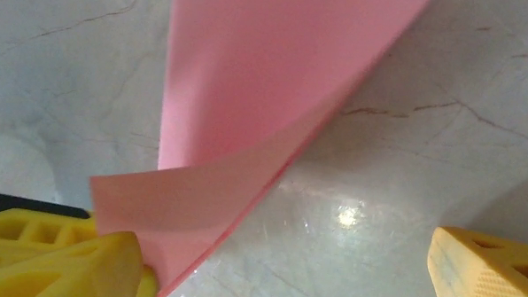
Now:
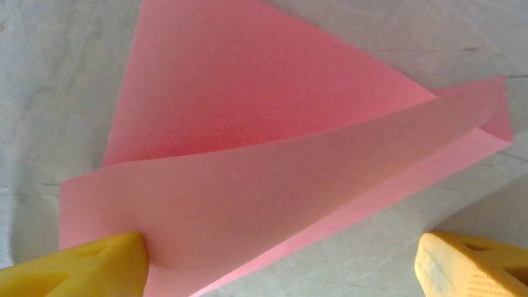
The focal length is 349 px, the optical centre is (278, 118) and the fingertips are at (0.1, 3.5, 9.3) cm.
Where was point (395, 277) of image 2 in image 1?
[409, 262]
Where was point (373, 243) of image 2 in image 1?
[389, 221]
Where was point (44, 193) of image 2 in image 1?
[133, 143]
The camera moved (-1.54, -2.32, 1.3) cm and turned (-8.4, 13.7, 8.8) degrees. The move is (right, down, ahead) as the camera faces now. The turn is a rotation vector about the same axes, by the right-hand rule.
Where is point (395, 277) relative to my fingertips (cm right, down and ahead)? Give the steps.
Match in image 1: (409, 262)
Lens distortion: small
Without the rotation = (409, 262) rotated by (8.4, -13.7, -8.8) degrees = (331, 185)
Parallax in y = 185 - 277 = -92 px
Pixels from centre = 185 - 118 = 67 px
Depth = (focal length * move down - pixels from centre * move ahead) / parallax = (349 * (-2.32) - 67 * 1.3) / (-92) = (-809.68 - 87.1) / (-92) = -896.78 / (-92) = 9.7 cm
Right of the camera = (x - centre x) * depth / focal length = (395 - 278) * 9.7 / 349 = 3.3 cm
Down from the camera = (y - centre y) * depth / focal length = (277 - 118) * 9.7 / 349 = 4.4 cm
From the fingertips = (right, down, depth) - fingertips = (3.3, 4.4, 9.7) - (0.1, 3.5, 9.3) = (3.2, 0.9, 0.4) cm
Between the fingers? maybe
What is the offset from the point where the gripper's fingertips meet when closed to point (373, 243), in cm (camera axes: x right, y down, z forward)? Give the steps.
Match in image 1: (389, 221)
Lens distortion: small
Without the rotation = (389, 221) rotated by (8.4, -13.7, -8.8) degrees = (310, 153)
Parallax in y = 153 - 243 = -90 px
Pixels from centre = 153 - 118 = 35 px
Depth = (focal length * move down - pixels from centre * move ahead) / parallax = (349 * (-2.32) - 35 * 1.3) / (-90) = (-809.68 - 45.5) / (-90) = -855.18 / (-90) = 9.5 cm
Right of the camera = (x - centre x) * depth / focal length = (373 - 278) * 9.5 / 349 = 2.6 cm
Down from the camera = (y - centre y) * depth / focal length = (243 - 118) * 9.5 / 349 = 3.4 cm
From the fingertips = (right, down, depth) - fingertips = (2.6, 3.4, 9.5) - (0.1, 3.5, 9.3) = (2.5, -0.1, 0.2) cm
Between the fingers? maybe
